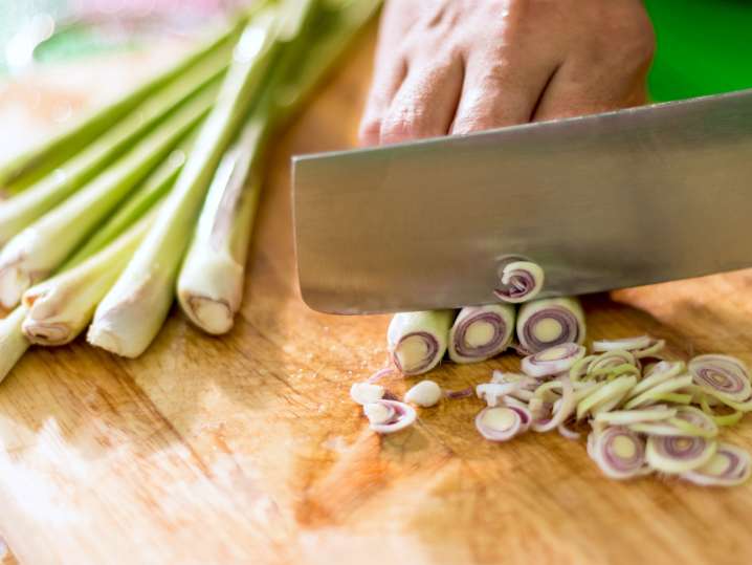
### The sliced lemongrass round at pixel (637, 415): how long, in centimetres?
1.8

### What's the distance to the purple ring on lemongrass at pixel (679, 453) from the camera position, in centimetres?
29.3

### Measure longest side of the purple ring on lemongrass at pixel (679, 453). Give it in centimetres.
1.5

